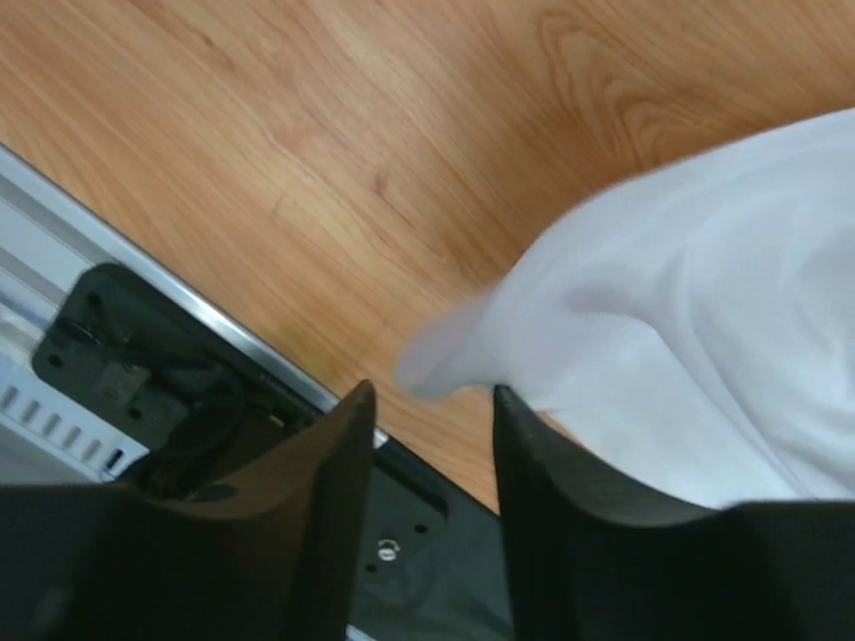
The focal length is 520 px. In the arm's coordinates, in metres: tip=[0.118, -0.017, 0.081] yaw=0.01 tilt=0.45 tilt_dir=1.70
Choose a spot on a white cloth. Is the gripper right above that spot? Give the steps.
White cloth: pixel (675, 319)
Going straight down, the gripper lands at: (444, 300)
Gap right in the image ≈ 0.094 m
Gap up in the image ≈ -0.004 m
Image right, in the arm's axes = (cos(yaw), sin(yaw)) = (cos(0.01), sin(0.01)) = (1.000, 0.010)
Image up, in the arm's axes = (-sin(yaw), cos(yaw)) = (-0.010, 1.000)
Move = gap right × image right + gap up × image up = 0.094 × (1.000, 0.010) + (-0.004) × (-0.010, 1.000) = (0.094, -0.003) m
Target = tip + move = (0.118, -0.017) + (0.094, -0.003) = (0.212, -0.020) m
Distance to move = √(0.094² + (-0.003)²) = 0.094 m
Lined up (within 0.02 m)? 0.094 ≥ 0.02, so no
